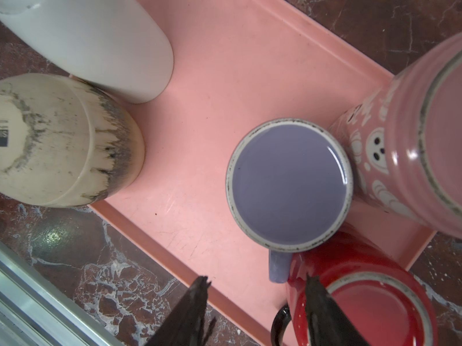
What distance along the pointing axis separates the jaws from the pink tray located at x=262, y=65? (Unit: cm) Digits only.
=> 16.1
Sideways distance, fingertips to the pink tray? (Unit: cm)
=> right 0.5
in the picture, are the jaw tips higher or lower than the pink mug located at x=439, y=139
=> lower
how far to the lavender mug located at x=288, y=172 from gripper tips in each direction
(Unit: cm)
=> right 1.9, then up 3.8, then forward 4.1
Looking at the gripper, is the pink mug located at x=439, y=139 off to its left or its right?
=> right
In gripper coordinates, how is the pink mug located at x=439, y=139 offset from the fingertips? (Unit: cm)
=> right 7.4, then up 6.4, then forward 1.4
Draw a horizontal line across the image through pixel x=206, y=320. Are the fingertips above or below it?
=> above
